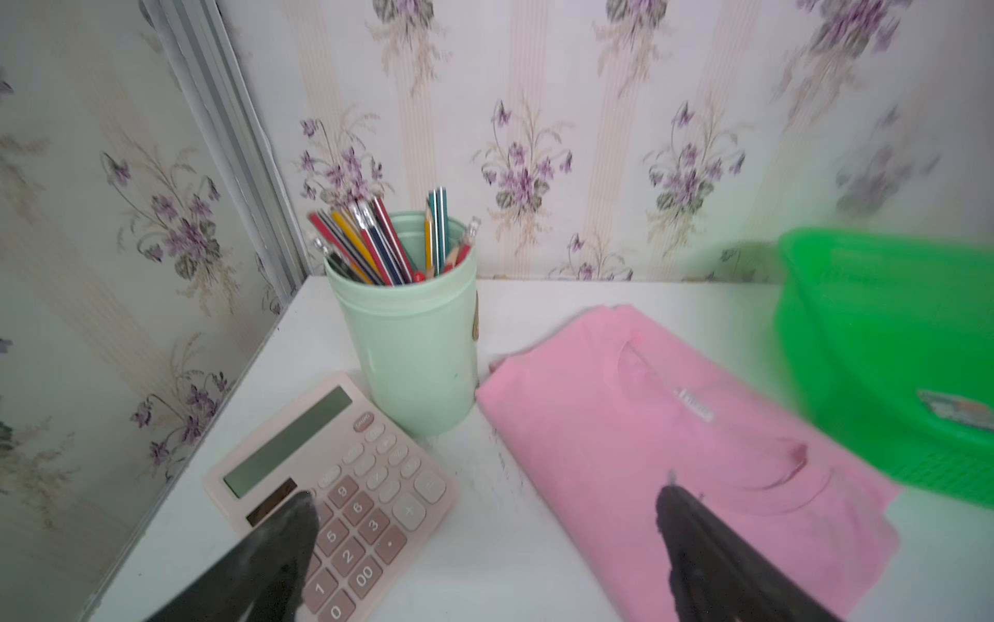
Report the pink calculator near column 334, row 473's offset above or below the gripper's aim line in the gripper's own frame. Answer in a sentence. Move 13.3 cm down.
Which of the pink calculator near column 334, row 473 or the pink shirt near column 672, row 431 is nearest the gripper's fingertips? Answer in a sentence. It would be the pink calculator.
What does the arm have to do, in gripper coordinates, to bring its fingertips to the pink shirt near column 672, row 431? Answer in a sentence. Shift 16.0 cm right, 14.3 cm down and 16.6 cm forward.
